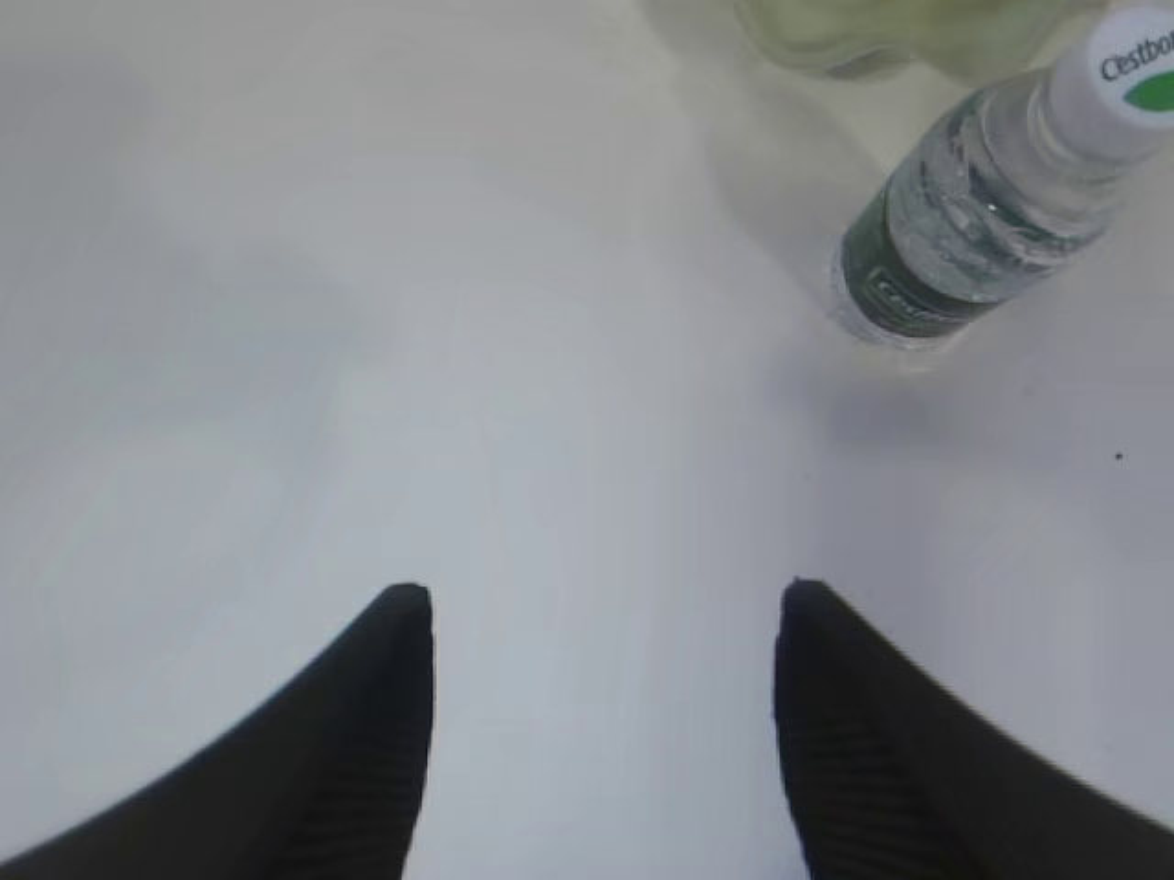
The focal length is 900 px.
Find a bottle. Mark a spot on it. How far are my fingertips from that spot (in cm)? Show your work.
Where the fingertips would meet: at (603, 647), depth ≈ 12.0 cm
Bottle: at (1009, 187), depth ≈ 25.1 cm
Forward = object depth - fingertip depth = 25.1 - 12.0 = 13.1 cm
Right of the fingertips ≈ 11.4 cm
Down from the fingertips ≈ -9.3 cm
Total distance = √(forward² + right² + down²) = √(13.1² + 11.4² + (-9.3)²) = 19.7 cm
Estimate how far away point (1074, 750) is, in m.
0.36
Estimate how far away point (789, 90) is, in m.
0.40
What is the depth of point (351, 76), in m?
0.40
